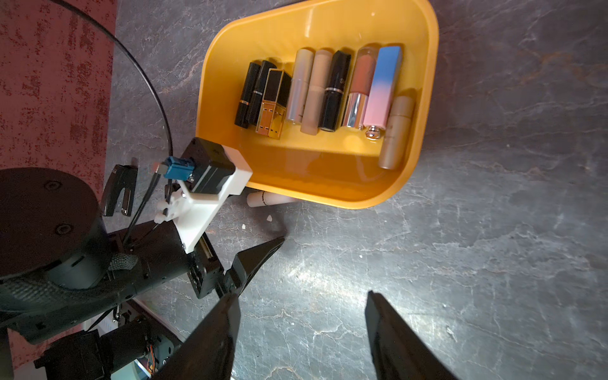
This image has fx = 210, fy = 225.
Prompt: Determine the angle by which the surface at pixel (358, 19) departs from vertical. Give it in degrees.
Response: 4

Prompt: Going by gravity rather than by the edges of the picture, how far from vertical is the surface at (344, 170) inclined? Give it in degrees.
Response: 82

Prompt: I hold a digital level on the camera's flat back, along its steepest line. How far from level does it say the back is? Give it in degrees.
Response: 27

